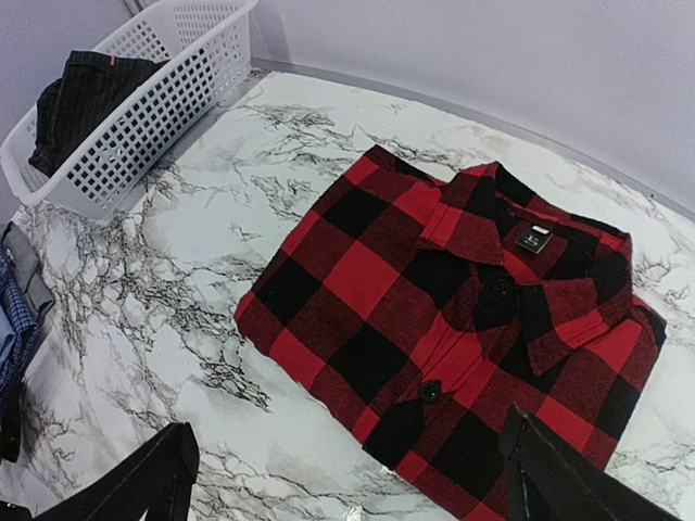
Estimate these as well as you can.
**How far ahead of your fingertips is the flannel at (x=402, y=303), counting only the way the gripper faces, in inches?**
5.2

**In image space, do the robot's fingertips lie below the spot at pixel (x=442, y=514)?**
nope

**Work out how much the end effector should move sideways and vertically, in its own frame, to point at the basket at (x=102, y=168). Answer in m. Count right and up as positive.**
[-0.241, 0.028]

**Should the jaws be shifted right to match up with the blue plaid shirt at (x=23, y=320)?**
nope

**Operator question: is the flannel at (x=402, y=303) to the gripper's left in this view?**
nope

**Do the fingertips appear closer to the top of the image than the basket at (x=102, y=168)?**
nope

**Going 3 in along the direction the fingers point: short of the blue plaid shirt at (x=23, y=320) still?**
yep

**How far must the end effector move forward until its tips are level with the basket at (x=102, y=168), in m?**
0.270

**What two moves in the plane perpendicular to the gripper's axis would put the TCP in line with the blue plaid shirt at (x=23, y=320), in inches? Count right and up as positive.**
[-13.0, -3.9]

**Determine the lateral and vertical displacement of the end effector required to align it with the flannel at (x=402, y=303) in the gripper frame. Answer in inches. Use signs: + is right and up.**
[1.5, -1.5]

